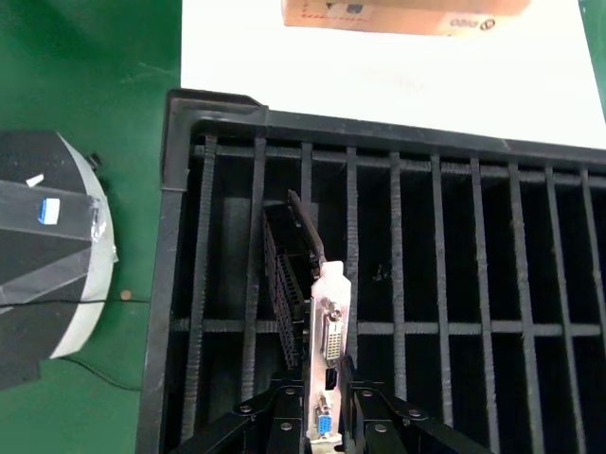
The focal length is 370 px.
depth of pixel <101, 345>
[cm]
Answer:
96.6
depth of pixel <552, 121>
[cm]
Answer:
52.5
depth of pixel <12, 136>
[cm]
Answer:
80.8
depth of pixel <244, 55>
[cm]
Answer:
46.3
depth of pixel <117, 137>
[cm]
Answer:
108.3
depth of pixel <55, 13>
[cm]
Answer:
112.4
